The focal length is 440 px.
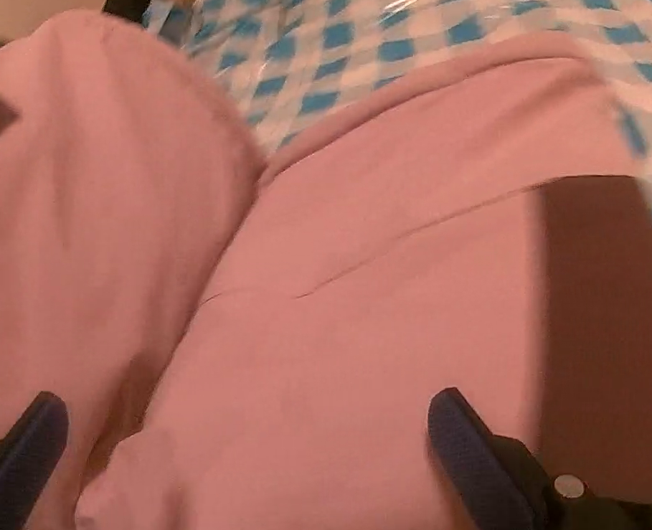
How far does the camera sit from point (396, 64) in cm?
56.3

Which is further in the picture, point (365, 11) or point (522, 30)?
point (365, 11)

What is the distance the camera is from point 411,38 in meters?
0.59

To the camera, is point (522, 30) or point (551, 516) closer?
point (551, 516)

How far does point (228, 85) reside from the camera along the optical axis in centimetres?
70.3

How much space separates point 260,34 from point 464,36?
1.387ft

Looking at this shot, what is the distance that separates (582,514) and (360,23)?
2.494 feet

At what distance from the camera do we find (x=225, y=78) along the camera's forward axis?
717 mm

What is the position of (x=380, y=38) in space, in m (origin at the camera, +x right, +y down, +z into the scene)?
(0.098, -0.352, 0.623)

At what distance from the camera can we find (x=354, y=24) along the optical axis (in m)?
0.68

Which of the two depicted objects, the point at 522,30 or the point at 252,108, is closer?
the point at 522,30

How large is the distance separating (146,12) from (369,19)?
0.43 m

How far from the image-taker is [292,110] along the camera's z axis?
581 millimetres

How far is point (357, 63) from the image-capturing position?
23.90 inches

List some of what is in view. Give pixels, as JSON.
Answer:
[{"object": "large pink garment", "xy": [374, 308]}]

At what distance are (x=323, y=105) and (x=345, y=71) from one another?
3.69 inches

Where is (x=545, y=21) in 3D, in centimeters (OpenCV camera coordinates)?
(30.1, -30.7, 45.6)

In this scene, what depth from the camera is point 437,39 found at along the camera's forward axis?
55.8cm
